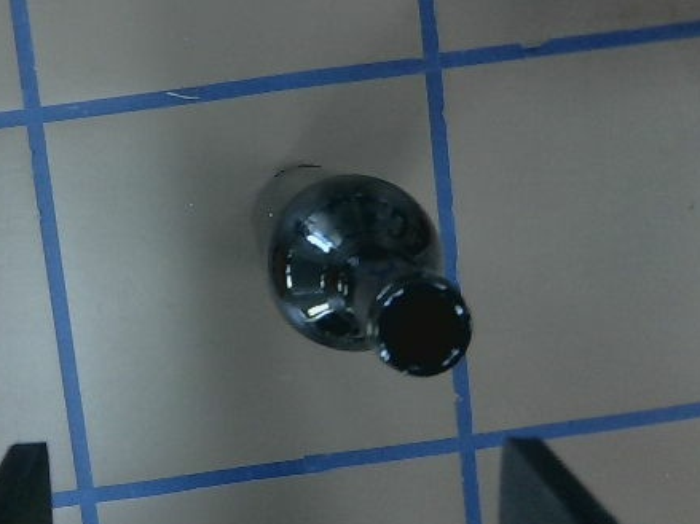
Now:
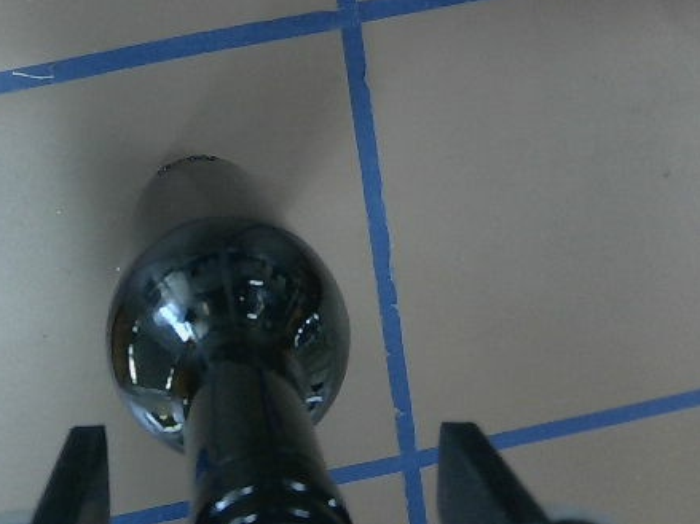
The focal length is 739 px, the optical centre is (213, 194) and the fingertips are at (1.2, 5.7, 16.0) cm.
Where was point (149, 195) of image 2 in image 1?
[268, 192]
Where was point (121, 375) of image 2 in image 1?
[281, 289]
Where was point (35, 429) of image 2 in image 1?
[158, 384]
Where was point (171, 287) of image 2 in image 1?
[314, 222]
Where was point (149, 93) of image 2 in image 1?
[271, 114]
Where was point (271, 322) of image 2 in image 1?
[393, 239]
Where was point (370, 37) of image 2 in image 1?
[448, 81]
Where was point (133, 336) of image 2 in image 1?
[289, 261]
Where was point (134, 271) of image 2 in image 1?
[283, 219]
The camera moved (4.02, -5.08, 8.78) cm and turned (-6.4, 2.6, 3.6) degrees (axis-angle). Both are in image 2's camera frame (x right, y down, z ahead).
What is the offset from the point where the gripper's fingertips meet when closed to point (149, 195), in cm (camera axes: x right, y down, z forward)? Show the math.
Same point in image 1: (268, 192)
Lens distortion: small
With the camera's turn undone = (268, 192) rotated by (6.4, -2.6, -3.6) degrees = (232, 107)
Parallax in y = 107 - 195 = -88 px
Pixels from centre = 107 - 194 = -87 px
Depth = (focal length × move down - pixels from centre × move ahead) / parallax = (739 × (-5.08) - (-87) × 8.78) / (-88) = (-3754.12 - (-763.86)) / (-88) = -2990.26 / (-88) = 34.0 cm
Right of the camera = (x - centre x) × depth / focal length = (149 - 213) × 34.0 / 739 = -2.9 cm
Down from the camera = (y - centre y) × depth / focal length = (195 - 194) × 34.0 / 739 = 0.0 cm
From the fingertips = (right, down, depth) - fingertips = (-2.9, 0.0, 34.0) - (1.2, 5.7, 16.0) = (-4.1, -5.7, 18.0) cm
If I closed now, would that point be between the fingertips? no
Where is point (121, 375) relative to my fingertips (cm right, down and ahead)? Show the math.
Same point in image 1: (281, 289)
Lens distortion: small
With the camera's turn undone = (281, 289) rotated by (6.4, -2.6, -3.6) degrees = (250, 202)
Parallax in y = 202 - 375 = -173 px
Pixels from centre = 202 - 194 = 8 px
Depth = (focal length × move down - pixels from centre × move ahead) / parallax = (739 × (-5.08) - 8 × 8.78) / (-173) = (-3754.12 - 70.24) / (-173) = -3824.36 / (-173) = 22.1 cm
Right of the camera = (x - centre x) × depth / focal length = (121 - 213) × 22.1 / 739 = -2.8 cm
Down from the camera = (y - centre y) × depth / focal length = (375 - 194) × 22.1 / 739 = 5.4 cm
From the fingertips = (right, down, depth) - fingertips = (-2.8, 5.4, 22.1) - (1.2, 5.7, 16.0) = (-4.0, -0.3, 6.1) cm
If I closed now, would that point be between the fingertips? no
